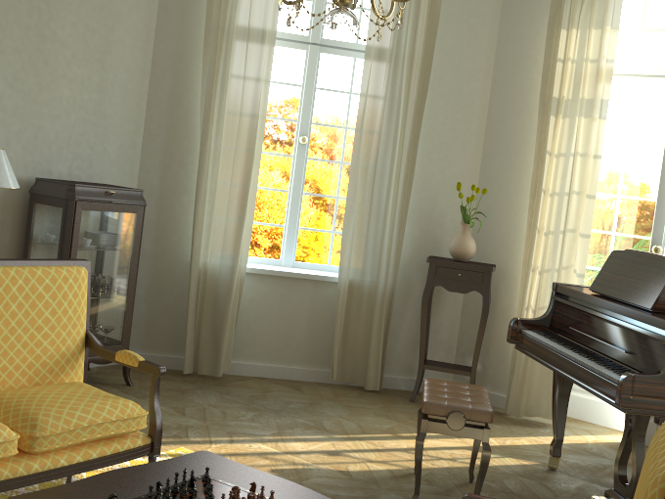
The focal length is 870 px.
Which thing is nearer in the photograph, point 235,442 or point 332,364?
point 235,442

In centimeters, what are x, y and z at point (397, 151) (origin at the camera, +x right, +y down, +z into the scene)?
(51, -76, 671)

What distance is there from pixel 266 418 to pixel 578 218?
270 cm

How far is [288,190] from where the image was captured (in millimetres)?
7130

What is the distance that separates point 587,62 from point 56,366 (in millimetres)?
4376

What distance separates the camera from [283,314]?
690 centimetres

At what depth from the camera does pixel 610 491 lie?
16.0 ft

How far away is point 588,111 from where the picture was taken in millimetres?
6310

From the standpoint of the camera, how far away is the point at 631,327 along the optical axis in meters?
4.36

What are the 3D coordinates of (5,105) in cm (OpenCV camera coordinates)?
(-214, -95, 567)

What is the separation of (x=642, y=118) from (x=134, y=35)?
3.89 meters

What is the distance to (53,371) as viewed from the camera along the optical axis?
3.93 meters

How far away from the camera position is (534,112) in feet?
22.1

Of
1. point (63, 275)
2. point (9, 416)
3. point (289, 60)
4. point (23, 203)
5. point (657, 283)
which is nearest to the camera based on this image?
point (9, 416)

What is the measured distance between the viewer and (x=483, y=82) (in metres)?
6.96

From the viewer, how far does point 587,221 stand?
248 inches

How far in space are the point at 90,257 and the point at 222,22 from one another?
80.8 inches

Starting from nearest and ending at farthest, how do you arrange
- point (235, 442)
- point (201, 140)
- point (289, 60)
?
point (235, 442), point (201, 140), point (289, 60)

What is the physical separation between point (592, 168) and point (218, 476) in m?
4.13

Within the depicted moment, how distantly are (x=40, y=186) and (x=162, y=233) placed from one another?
1.18m

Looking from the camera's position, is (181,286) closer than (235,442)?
No

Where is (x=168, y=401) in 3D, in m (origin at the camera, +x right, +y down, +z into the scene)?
(-1.10, 1.02, 5.88)
